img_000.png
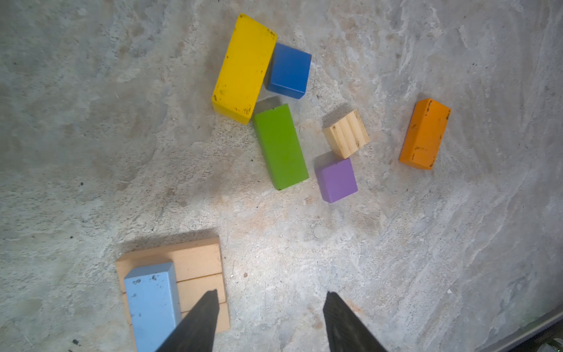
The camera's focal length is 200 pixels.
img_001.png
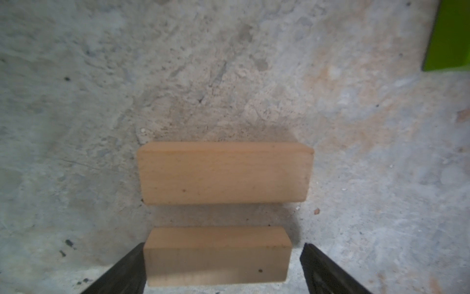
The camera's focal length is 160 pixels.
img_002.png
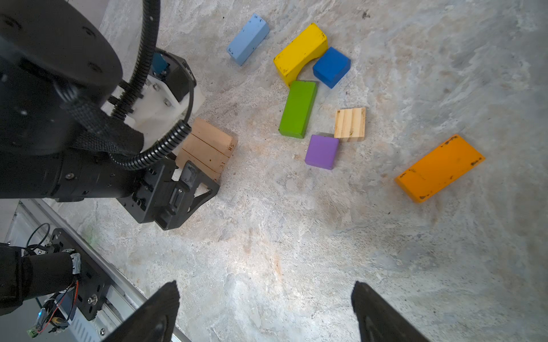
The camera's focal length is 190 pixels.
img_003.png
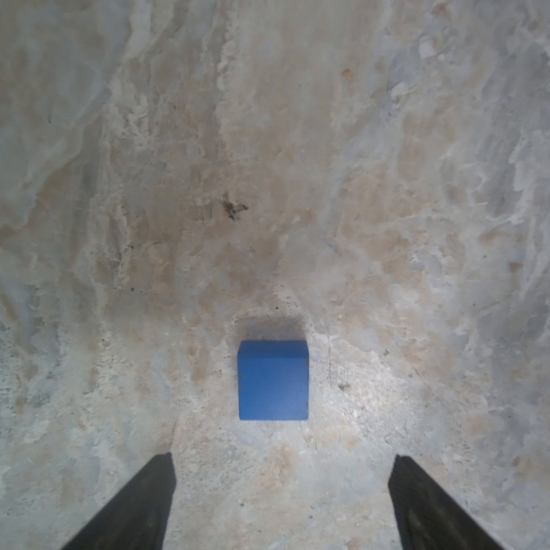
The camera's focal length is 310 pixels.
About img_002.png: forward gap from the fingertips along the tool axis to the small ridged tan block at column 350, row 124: 144 millimeters
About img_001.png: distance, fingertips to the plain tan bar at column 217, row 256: 14 millimeters
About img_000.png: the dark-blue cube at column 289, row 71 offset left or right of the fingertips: right: 16 millimeters
